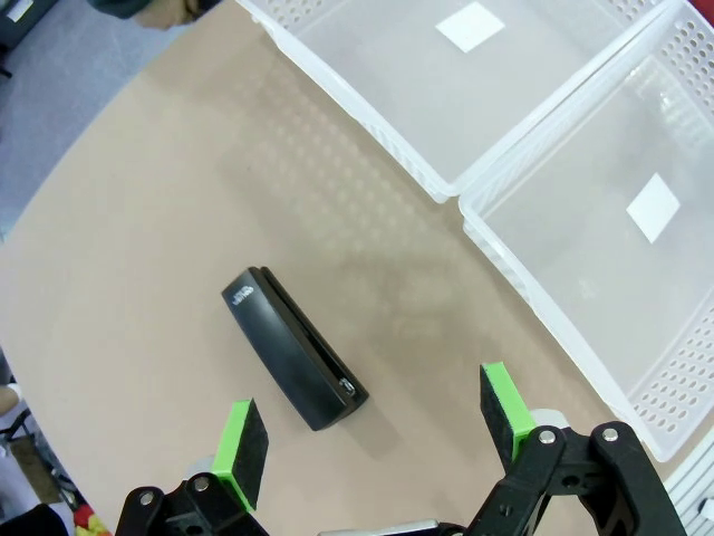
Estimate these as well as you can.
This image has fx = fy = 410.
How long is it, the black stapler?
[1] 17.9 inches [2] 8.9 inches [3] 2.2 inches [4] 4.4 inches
4
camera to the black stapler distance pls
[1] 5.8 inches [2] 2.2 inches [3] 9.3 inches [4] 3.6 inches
3
